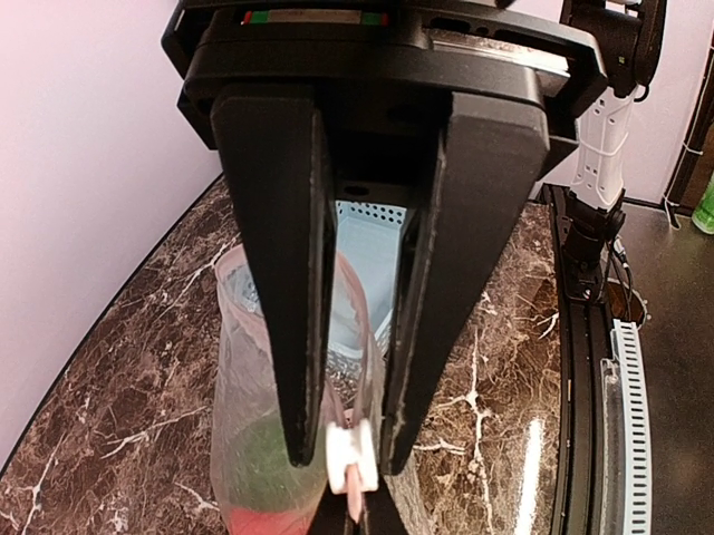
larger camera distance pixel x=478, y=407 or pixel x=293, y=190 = pixel x=478, y=407
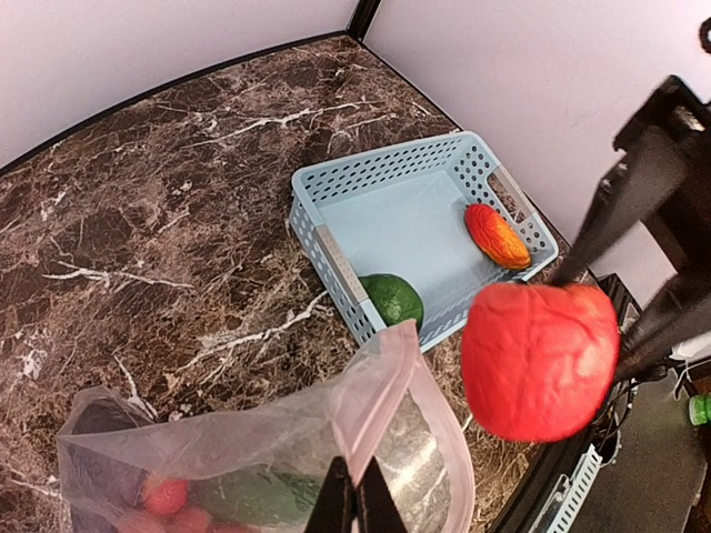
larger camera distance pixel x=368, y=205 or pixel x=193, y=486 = pixel x=368, y=205
